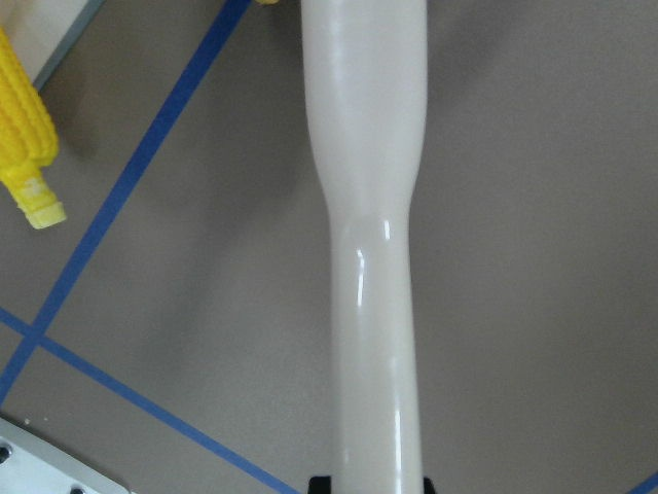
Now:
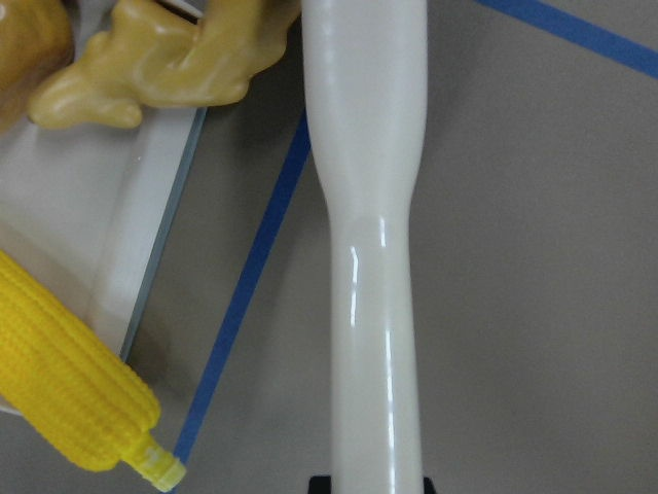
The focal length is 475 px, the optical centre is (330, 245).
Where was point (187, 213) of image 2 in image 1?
out of view
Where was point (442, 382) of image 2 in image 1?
hidden
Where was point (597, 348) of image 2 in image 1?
[533, 202]
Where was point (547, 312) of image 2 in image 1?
[497, 154]
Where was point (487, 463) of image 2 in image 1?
hidden
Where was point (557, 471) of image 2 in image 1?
[462, 319]
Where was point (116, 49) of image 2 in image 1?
out of view
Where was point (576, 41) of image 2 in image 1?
out of view
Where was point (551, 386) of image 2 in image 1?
[480, 232]
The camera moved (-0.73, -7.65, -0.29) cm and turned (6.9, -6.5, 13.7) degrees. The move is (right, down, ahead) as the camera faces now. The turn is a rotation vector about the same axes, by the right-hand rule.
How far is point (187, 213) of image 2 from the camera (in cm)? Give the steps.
Same point in image 1: out of view, so can't triangulate
Depth by eye ≈ 25.3 cm
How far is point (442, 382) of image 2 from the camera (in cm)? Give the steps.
Same point in image 1: hidden, so can't triangulate
Depth by eye ≈ 26.4 cm
